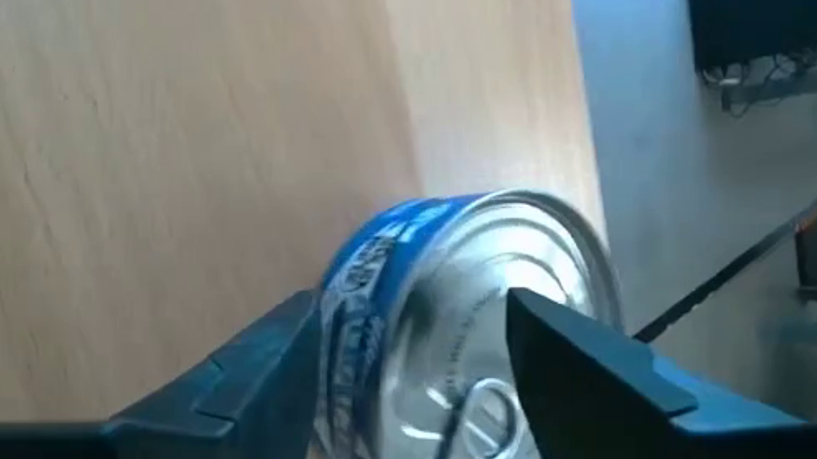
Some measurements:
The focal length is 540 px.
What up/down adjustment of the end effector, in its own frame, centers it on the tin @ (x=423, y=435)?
down 0.8 inches
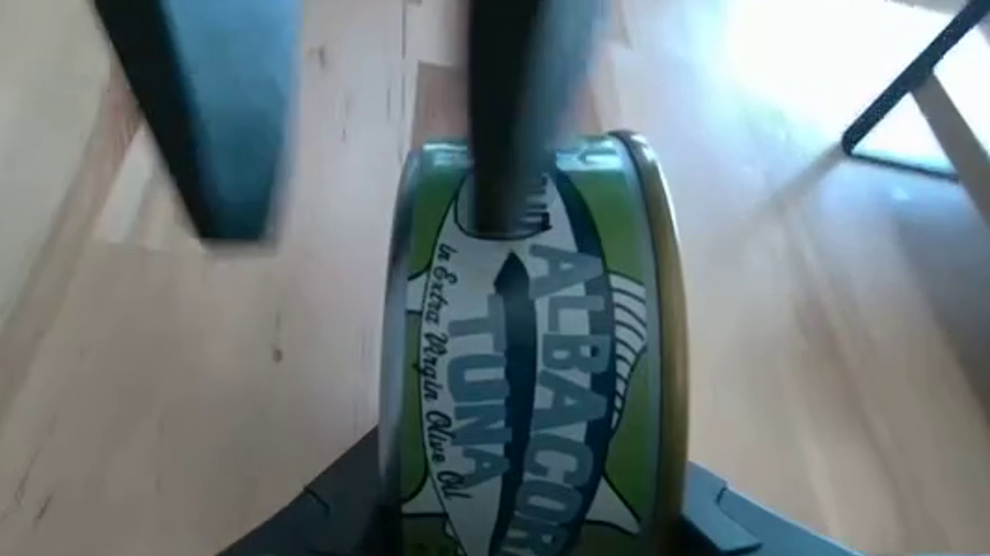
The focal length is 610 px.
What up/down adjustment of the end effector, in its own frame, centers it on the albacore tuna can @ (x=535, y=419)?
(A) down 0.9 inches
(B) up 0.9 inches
B
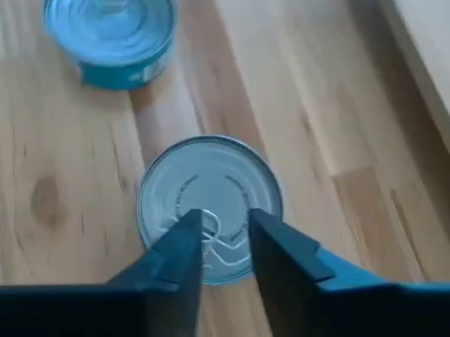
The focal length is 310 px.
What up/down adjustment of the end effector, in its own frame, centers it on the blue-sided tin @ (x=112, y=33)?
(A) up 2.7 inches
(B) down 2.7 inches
A
